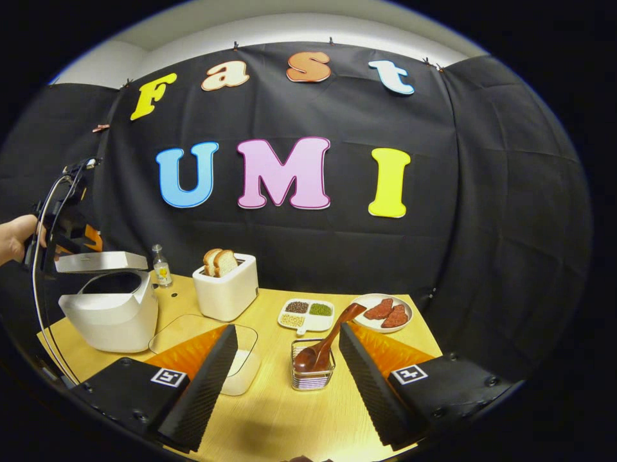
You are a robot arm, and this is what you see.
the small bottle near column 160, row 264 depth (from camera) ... 63.3 centimetres
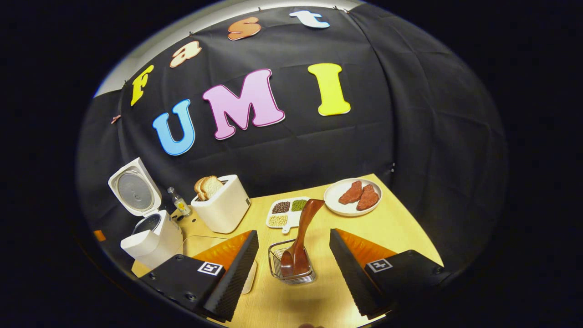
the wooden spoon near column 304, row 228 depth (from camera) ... 23.7 centimetres
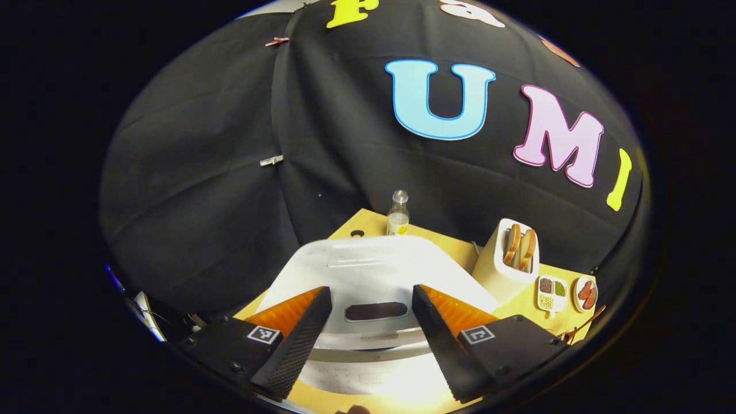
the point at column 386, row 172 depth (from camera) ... 58.8 centimetres
